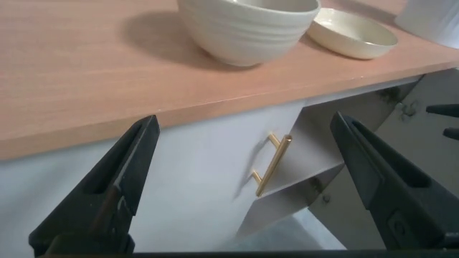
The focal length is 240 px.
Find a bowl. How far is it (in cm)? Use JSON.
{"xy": [247, 31], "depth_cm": 19.3}
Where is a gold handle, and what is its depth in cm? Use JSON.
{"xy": [282, 144], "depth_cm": 32.2}
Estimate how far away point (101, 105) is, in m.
0.158
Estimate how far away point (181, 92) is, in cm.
18.7
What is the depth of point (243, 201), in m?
0.482
